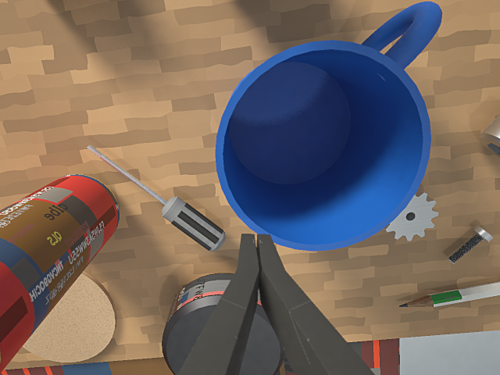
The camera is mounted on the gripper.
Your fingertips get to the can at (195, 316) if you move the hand 3.1 centimetres to the left, 9.0 centimetres down and 7.5 centimetres forward.
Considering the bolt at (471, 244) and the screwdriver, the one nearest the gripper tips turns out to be the screwdriver.
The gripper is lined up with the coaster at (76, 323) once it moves 12.8 centimetres to the left and 12.4 centimetres down.
